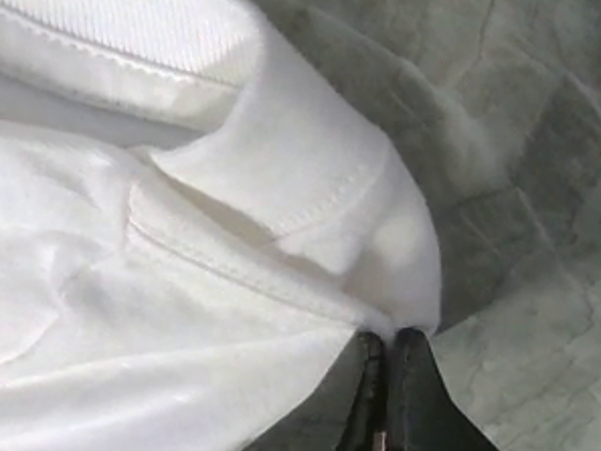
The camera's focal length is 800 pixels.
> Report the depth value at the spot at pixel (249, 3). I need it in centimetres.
Approximately 11.5 cm
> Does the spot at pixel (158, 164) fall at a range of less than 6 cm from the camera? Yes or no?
No
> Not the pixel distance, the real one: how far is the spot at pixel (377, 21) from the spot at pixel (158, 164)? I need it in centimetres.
Approximately 4.3 cm
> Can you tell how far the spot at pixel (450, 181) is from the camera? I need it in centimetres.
Approximately 12.7 cm
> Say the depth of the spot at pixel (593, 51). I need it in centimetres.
Approximately 10.7 cm
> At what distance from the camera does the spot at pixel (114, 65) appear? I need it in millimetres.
Approximately 127 mm
